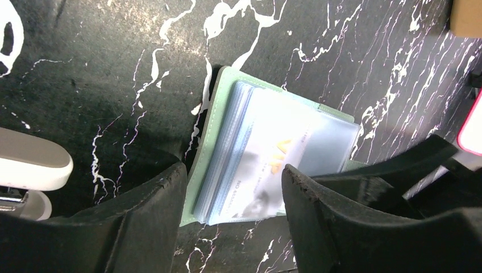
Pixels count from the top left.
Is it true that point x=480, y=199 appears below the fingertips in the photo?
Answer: Yes.
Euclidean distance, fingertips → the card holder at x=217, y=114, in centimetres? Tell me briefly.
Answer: The gap between the jaw tips and the card holder at x=217, y=114 is about 3.4cm.
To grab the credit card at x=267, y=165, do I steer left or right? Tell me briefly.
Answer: In this image, the credit card at x=267, y=165 sits on the gripper's right.
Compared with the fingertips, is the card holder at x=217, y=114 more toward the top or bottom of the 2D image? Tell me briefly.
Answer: The card holder at x=217, y=114 is nearer the top of the 2D image than the fingertips.
